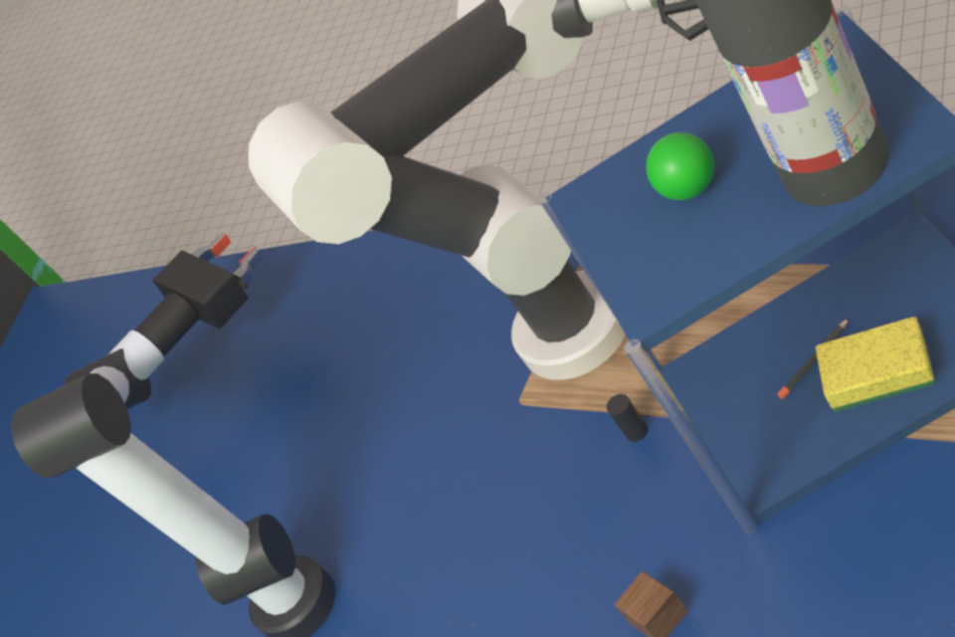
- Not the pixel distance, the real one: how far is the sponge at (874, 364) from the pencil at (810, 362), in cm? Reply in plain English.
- The sponge at (874, 364) and the pencil at (810, 362) are 8 centimetres apart.
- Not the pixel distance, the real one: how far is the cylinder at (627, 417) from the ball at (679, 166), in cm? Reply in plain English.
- The cylinder at (627, 417) and the ball at (679, 166) are 34 centimetres apart.
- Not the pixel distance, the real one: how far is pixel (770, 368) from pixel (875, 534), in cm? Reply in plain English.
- Pixel (770, 368) and pixel (875, 534) are 22 centimetres apart.
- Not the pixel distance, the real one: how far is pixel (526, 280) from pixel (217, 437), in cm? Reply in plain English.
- Pixel (526, 280) and pixel (217, 437) are 53 centimetres apart.
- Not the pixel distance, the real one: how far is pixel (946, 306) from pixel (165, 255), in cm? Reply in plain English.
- Pixel (946, 306) and pixel (165, 255) are 238 centimetres apart.
